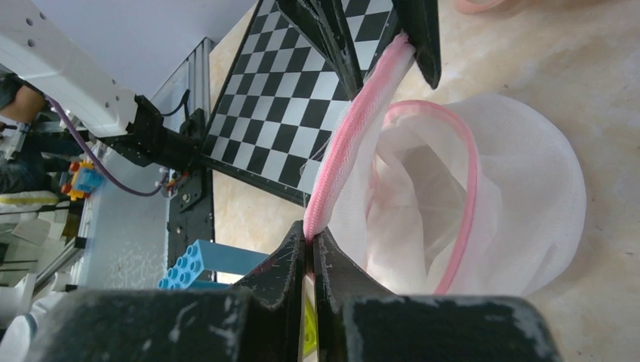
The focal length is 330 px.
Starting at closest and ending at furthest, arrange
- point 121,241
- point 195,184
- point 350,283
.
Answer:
point 350,283 → point 195,184 → point 121,241

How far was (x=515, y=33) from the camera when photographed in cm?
27.4

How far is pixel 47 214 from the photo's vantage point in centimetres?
300.2

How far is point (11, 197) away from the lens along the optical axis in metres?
2.292

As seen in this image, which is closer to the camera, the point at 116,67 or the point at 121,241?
the point at 121,241

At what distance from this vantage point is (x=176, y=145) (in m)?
0.524

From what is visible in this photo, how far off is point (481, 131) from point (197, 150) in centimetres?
43.7

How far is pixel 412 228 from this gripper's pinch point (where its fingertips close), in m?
0.147

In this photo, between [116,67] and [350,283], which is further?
[116,67]

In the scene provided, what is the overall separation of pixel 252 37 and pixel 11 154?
8.831ft

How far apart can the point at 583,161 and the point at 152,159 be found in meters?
0.525

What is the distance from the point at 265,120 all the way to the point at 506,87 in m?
0.284

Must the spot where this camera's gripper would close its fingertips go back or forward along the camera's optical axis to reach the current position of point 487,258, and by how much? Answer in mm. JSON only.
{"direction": "forward", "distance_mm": 71}

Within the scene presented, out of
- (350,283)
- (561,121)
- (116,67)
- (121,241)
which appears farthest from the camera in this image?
(116,67)

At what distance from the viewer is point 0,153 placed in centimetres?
223.7

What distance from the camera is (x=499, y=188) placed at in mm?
233

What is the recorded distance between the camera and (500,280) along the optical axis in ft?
0.702

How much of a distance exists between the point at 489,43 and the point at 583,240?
18.1cm

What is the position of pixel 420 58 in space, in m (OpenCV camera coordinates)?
(0.042, -0.052, 0.136)

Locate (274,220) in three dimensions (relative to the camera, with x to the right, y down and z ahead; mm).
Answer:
(-56, 46, 399)

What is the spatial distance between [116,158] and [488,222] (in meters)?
0.916

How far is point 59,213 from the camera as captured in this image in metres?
3.016

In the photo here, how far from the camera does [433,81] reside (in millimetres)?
140

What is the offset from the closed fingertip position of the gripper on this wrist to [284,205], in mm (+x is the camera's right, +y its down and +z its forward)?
(-40, 6, 247)

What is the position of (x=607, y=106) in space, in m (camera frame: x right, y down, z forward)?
(0.194, -0.052, 0.218)

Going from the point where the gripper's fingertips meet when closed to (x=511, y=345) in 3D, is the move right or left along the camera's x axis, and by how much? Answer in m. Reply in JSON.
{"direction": "right", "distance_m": 0.022}

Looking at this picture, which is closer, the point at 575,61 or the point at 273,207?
the point at 575,61
